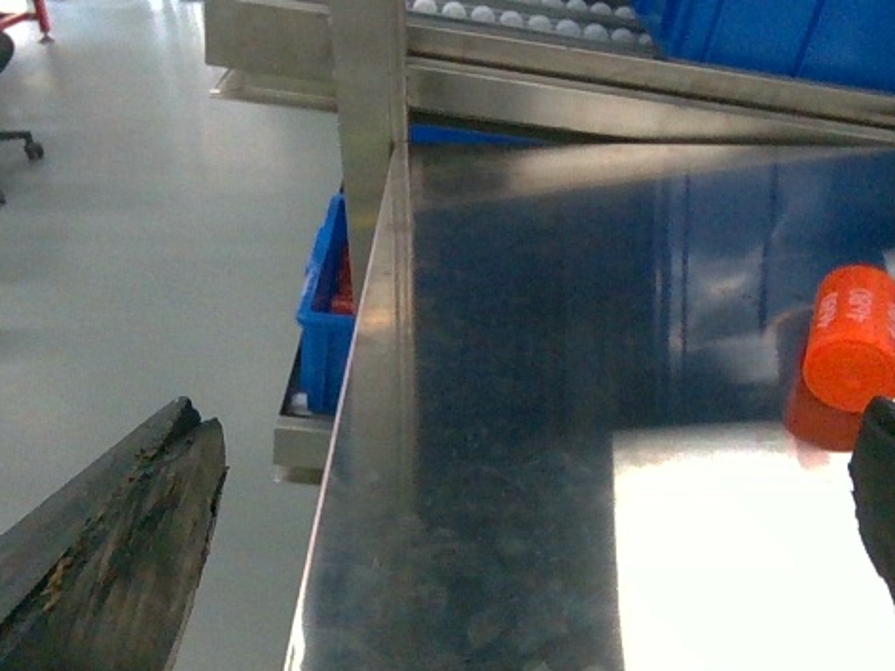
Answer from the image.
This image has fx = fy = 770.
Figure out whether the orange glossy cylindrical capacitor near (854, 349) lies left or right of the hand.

Right!

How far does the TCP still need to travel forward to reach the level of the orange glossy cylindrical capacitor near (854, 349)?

9.4 inches in the pointing direction.

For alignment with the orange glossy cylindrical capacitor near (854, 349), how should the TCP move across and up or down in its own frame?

Move 7.7 inches to the right and 6.8 inches down.

